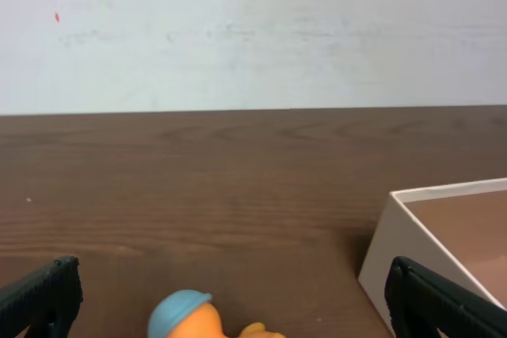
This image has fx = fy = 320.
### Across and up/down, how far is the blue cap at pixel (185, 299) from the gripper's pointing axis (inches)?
The in-plane displacement from the gripper axis to the blue cap at pixel (185, 299) amounts to 1.1 inches left and 4.2 inches down.

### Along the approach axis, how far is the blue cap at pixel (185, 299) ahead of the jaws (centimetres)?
The blue cap at pixel (185, 299): 8.1 centimetres.

